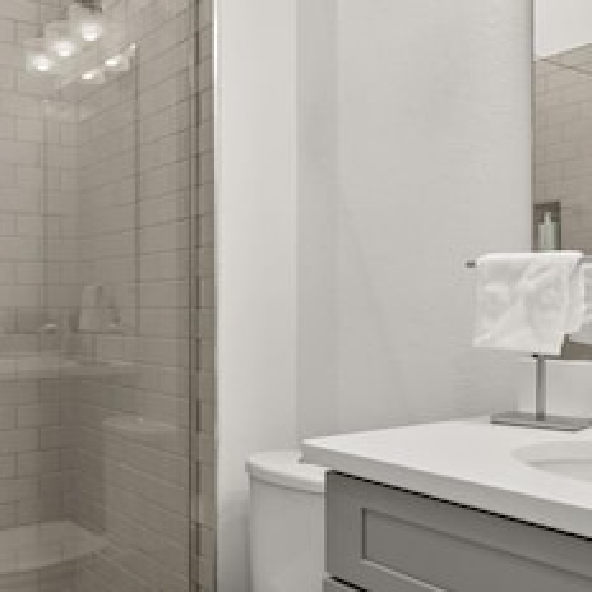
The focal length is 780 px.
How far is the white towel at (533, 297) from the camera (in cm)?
141.6
